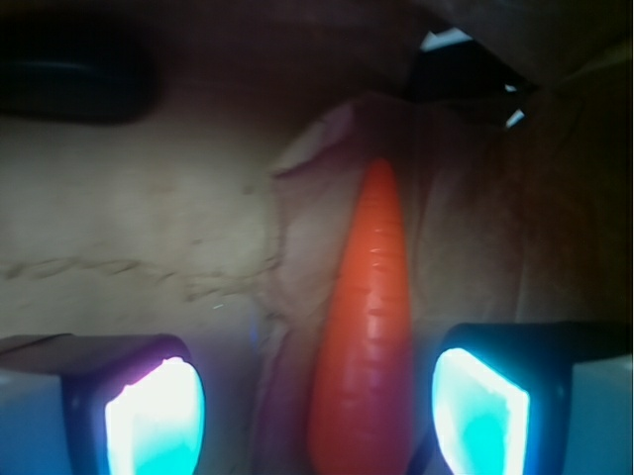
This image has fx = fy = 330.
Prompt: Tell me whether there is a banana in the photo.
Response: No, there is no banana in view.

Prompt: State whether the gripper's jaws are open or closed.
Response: The gripper's jaws are open.

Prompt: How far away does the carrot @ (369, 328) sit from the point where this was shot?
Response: 91 millimetres

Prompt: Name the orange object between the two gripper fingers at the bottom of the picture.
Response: A carrot, possibly a toy one.

